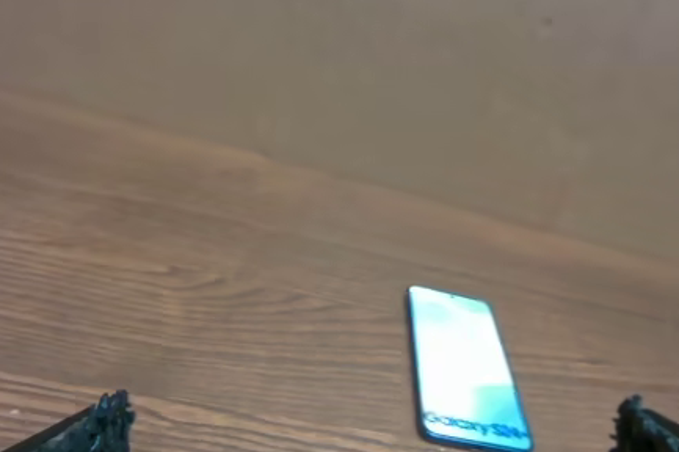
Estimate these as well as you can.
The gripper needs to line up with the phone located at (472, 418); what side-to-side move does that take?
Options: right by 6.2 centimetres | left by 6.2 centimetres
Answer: right by 6.2 centimetres
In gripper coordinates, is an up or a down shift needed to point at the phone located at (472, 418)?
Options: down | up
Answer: down
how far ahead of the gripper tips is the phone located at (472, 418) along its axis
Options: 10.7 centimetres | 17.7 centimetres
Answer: 17.7 centimetres
